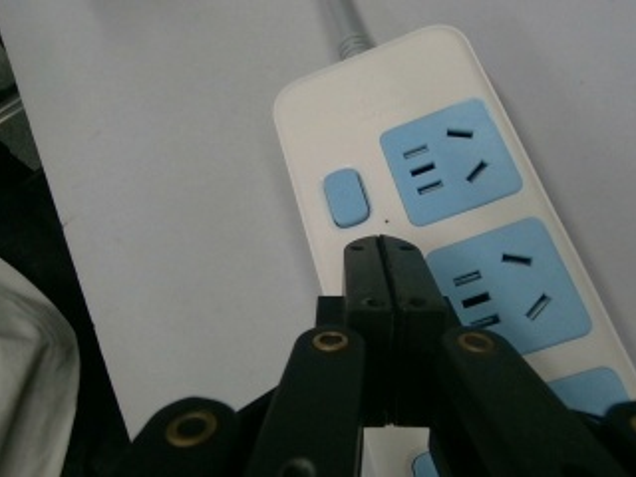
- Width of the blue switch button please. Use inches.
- 0.5 in.
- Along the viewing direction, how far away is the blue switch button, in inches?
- 5.3 in.
